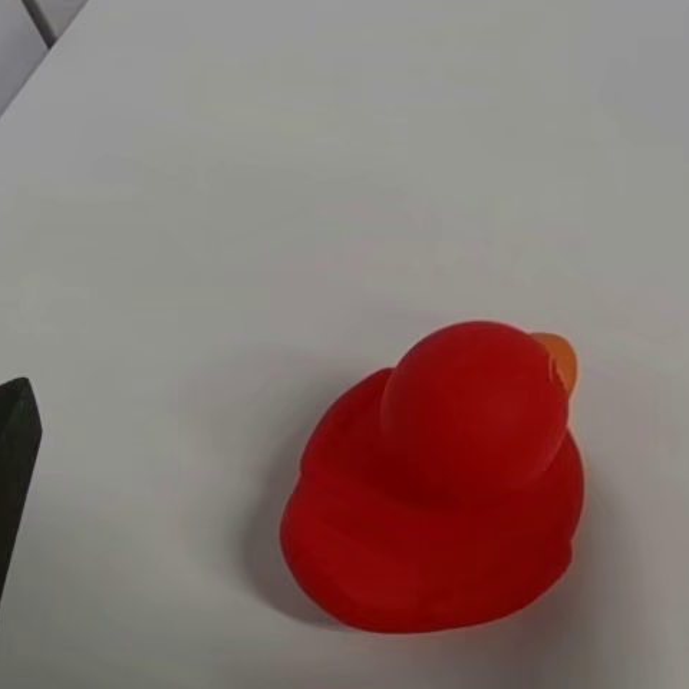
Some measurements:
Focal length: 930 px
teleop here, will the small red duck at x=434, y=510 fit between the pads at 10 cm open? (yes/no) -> yes
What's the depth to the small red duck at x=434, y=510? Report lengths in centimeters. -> ~14.1 cm
